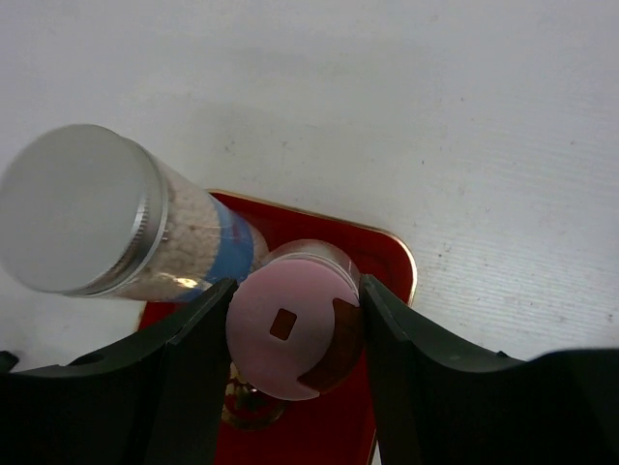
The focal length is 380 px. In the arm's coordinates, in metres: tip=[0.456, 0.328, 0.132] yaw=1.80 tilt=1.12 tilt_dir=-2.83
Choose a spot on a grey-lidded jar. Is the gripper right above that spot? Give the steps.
Grey-lidded jar: pixel (100, 220)
Going straight down, the gripper lands at: (298, 285)
Offset right in the picture ≈ -0.055 m
Offset up in the picture ≈ 0.017 m
Picture right, in the arm's axes = (cos(yaw), sin(yaw)) = (cos(1.80), sin(1.80)) = (-0.227, 0.974)
Picture up, in the arm's axes = (-sin(yaw), cos(yaw)) = (-0.974, -0.227)
Move = offset right * picture right + offset up * picture up = -0.055 * (-0.227, 0.974) + 0.017 * (-0.974, -0.227) = (-0.004, -0.057) m
New position = tip + move = (0.456, 0.328) + (-0.004, -0.057) = (0.452, 0.271) m
Distance to move = sqrt((-0.004)^2 + (-0.057)^2) = 0.057 m
Lined up (within 0.02 m)? 0.057 >= 0.02, so no
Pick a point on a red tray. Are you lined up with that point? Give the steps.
Red tray: pixel (325, 430)
Going straight down, the gripper lands at: (298, 285)
Offset right in the picture ≈ -0.006 m (measured in the arm's xy plane; from this camera angle, the point appears right of the landing spot)
Offset up in the picture ≈ -0.078 m
Picture right, in the arm's axes = (cos(yaw), sin(yaw)) = (cos(1.80), sin(1.80)) = (-0.227, 0.974)
Picture up, in the arm's axes = (-sin(yaw), cos(yaw)) = (-0.974, -0.227)
Move = offset right * picture right + offset up * picture up = -0.006 * (-0.227, 0.974) + (-0.078) * (-0.974, -0.227) = (0.077, 0.012) m
New position = tip + move = (0.456, 0.328) + (0.077, 0.012) = (0.533, 0.340) m
Distance to move = sqrt(0.077^2 + 0.012^2) = 0.078 m
Lined up (within 0.02 m)? 0.078 >= 0.02, so no
